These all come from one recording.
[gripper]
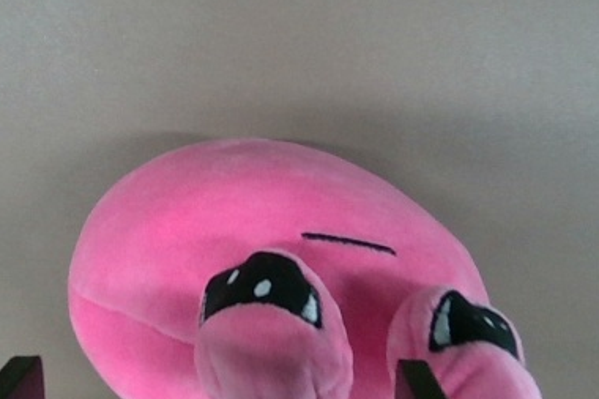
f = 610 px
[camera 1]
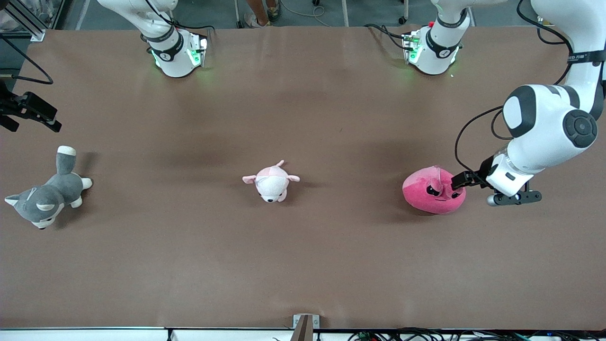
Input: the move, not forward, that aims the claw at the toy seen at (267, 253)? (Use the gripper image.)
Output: Right by 0.5 inches / up by 1.2 inches
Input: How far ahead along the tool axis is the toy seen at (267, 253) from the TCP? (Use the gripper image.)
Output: 1.3 inches
